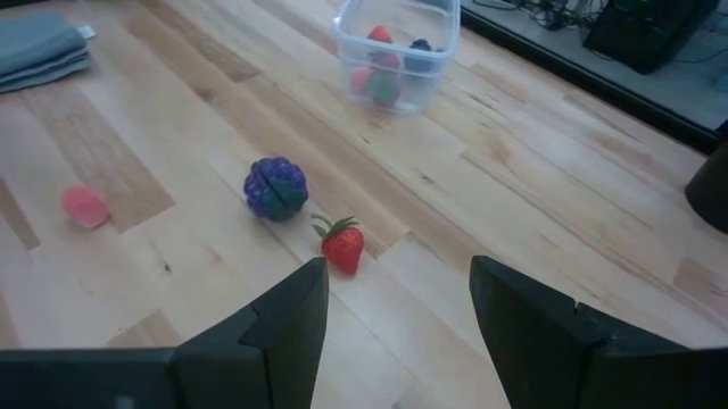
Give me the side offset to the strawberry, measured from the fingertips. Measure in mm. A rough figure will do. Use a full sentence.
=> I need to move sideways to line up with the strawberry, and the move is 27 millimeters left.
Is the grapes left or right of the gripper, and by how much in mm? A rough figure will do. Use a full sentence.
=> With respect to the gripper tips, the lateral displacement of the grapes is 77 millimeters left.
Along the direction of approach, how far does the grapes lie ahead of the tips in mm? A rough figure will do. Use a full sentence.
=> In the gripper's forward direction, the gap from the tips to the grapes measures 165 millimeters.
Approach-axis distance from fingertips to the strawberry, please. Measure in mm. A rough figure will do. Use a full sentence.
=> Along the tool axis, the strawberry sits beyond the tool tip by 146 millimeters.
